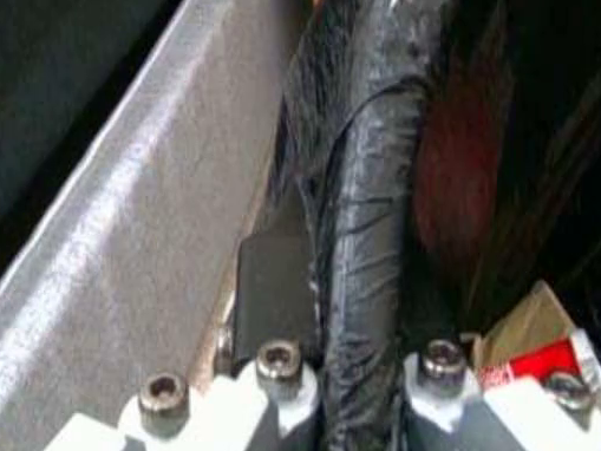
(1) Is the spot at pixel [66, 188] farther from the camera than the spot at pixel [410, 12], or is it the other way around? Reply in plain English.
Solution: Out of the spot at pixel [66, 188] and the spot at pixel [410, 12], the one further from the camera is the spot at pixel [66, 188].
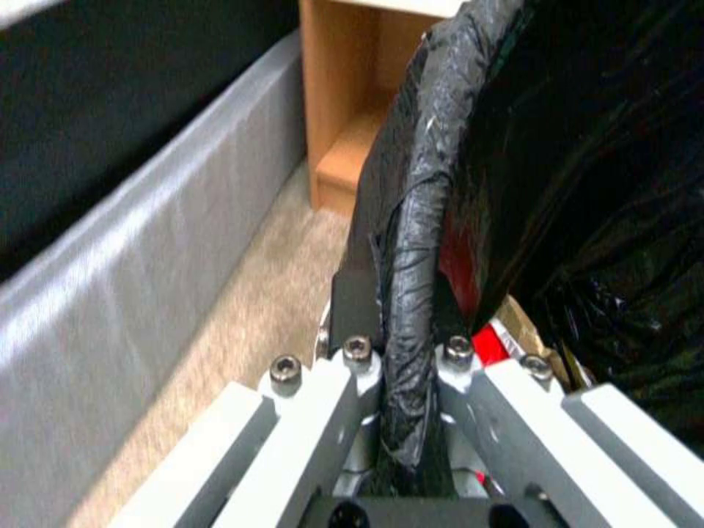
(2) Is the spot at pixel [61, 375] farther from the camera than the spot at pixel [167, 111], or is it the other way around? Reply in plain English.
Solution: Out of the spot at pixel [61, 375] and the spot at pixel [167, 111], the one further from the camera is the spot at pixel [167, 111].
